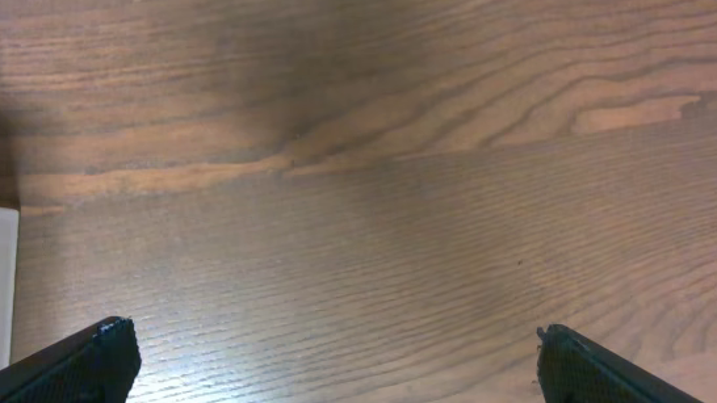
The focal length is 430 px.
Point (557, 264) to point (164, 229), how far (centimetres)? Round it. ~28 cm.
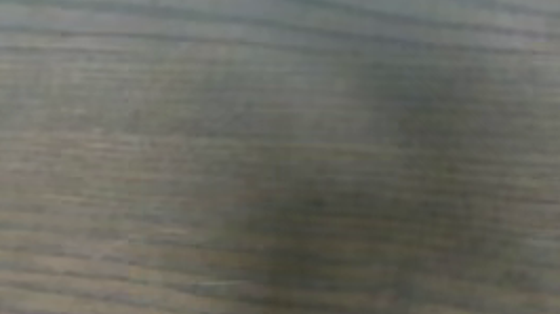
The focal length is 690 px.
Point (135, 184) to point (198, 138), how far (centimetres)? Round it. ~4 cm.
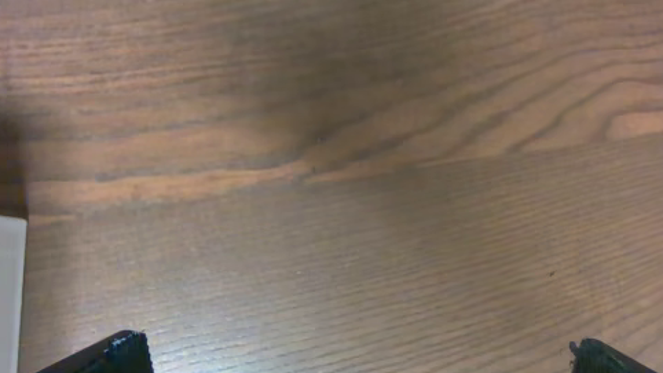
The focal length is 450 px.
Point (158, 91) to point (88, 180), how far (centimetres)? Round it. ~7 cm.
